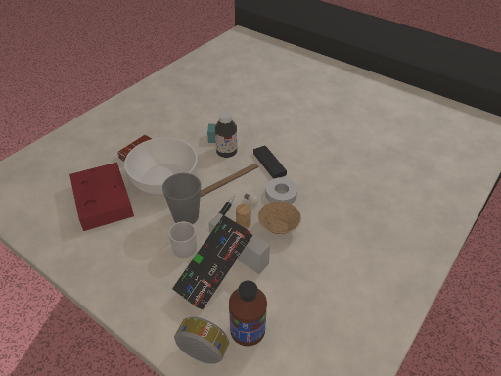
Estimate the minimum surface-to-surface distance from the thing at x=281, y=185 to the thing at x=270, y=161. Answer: Approximately 14 millimetres.
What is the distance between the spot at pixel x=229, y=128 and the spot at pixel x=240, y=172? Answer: Approximately 107 millimetres.
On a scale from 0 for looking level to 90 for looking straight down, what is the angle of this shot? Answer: Approximately 45 deg.
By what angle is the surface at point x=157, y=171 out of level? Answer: Approximately 0 deg.
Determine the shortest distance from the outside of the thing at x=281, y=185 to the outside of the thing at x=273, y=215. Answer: Approximately 21 millimetres.
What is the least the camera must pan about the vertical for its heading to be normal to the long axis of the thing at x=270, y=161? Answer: Approximately 63 deg.
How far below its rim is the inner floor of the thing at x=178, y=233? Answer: Approximately 50 millimetres.
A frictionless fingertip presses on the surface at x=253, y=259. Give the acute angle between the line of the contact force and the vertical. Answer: Approximately 90 deg.
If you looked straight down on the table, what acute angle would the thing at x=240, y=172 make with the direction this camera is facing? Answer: Approximately 52 deg.
